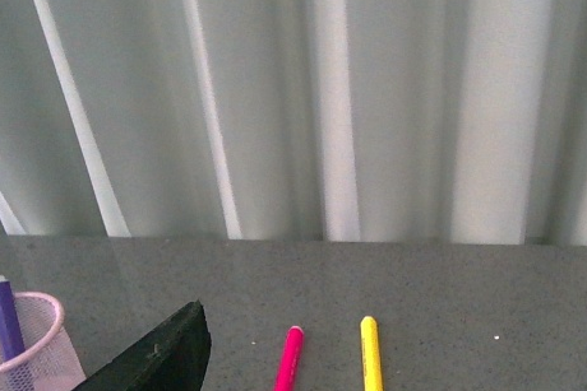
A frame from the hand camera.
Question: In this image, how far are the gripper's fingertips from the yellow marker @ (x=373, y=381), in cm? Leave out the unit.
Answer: 36.4

